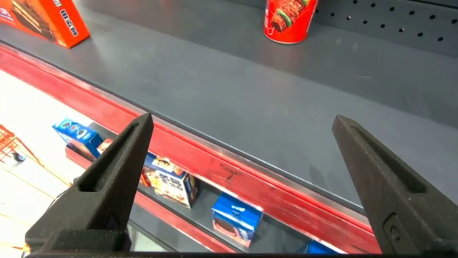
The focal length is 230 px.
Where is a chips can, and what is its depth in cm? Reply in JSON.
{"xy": [288, 13], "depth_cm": 34.2}
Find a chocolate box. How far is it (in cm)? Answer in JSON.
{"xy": [237, 218], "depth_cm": 48.3}
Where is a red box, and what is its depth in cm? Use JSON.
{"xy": [48, 18], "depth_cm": 32.4}
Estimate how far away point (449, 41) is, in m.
0.359
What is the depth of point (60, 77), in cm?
32.7
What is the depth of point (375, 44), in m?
0.396
